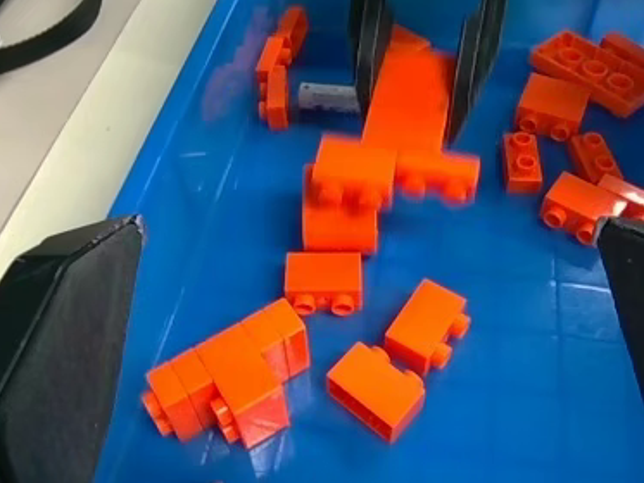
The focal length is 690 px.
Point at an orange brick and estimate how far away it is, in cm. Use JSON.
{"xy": [432, 316], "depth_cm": 24.7}
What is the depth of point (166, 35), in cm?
40.2
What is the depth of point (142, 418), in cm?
24.0
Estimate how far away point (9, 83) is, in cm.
37.8
